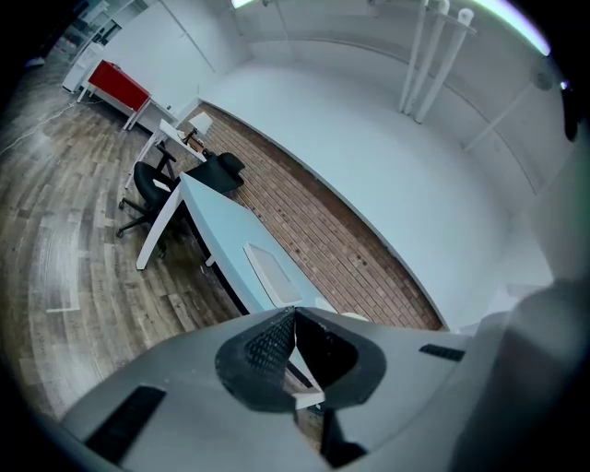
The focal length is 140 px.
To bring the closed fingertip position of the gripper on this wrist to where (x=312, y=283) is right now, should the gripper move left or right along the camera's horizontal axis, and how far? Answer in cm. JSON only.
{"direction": "right", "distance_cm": 12.9}

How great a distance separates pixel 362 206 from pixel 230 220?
39.11 inches

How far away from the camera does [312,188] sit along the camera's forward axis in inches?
52.03

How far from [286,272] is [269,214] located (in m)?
0.711

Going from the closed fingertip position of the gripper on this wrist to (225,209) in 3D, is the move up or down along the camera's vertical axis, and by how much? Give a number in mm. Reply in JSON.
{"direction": "up", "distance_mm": 220}

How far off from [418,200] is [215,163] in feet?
6.659

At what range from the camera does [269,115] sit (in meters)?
1.403

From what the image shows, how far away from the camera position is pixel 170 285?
843mm

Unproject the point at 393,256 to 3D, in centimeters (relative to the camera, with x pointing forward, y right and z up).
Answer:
(109.5, 86.9, -17.7)

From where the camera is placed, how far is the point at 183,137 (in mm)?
1098

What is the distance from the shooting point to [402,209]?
0.999 meters

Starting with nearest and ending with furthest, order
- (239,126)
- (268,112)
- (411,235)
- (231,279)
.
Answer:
(231,279), (411,235), (268,112), (239,126)

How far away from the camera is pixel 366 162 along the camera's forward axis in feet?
3.617

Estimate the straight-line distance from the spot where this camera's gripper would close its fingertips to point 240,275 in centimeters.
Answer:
39.8

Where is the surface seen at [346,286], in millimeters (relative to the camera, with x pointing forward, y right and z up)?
(1144, 437, -433)

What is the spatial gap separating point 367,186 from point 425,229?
632mm

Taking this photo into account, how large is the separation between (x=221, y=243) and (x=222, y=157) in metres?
1.312

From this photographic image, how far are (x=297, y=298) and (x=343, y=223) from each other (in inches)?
33.48

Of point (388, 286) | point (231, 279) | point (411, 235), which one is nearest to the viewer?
point (231, 279)

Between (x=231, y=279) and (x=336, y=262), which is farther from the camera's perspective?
(x=336, y=262)

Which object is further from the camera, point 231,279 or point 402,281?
point 402,281

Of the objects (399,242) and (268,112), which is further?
(268,112)

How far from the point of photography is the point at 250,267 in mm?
530

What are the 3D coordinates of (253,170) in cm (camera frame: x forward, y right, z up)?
(148.8, -49.2, 78.1)

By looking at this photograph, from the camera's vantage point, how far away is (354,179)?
1108mm

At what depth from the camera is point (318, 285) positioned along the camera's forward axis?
1.189 metres

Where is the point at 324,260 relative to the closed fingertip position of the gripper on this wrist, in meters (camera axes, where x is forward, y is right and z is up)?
(1.100, 0.238, -0.155)
